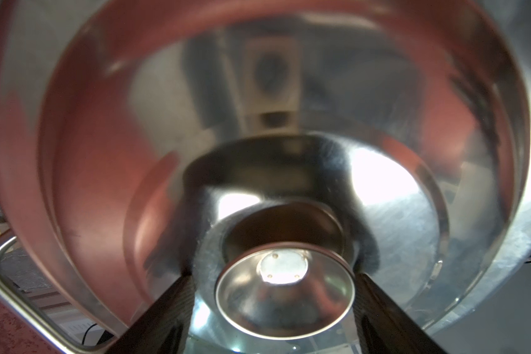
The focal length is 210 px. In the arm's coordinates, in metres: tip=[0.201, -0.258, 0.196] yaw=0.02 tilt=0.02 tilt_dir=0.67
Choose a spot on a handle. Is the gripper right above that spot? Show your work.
Handle: at (47, 327)
Where the gripper would land: (273, 277)
Offset right in the picture ≈ -0.136 m
Offset up in the picture ≈ -0.049 m
Picture right, in the arm's axes = (cos(yaw), sin(yaw)) = (cos(0.02), sin(0.02)) = (1.000, 0.020)
Picture up, in the arm's axes = (-sin(yaw), cos(yaw)) = (-0.020, 1.000)
Move = offset right · picture right + offset up · picture up = -0.136 · (1.000, 0.020) + (-0.049) · (-0.020, 1.000) = (-0.135, -0.052) m
Target = tip + move = (0.201, -0.258) + (-0.135, -0.052) = (0.066, -0.310) m
Length of the move = √((-0.135)² + (-0.052)²) = 0.145 m
Lined up (within 0.02 m)? 0.145 ≥ 0.02, so no
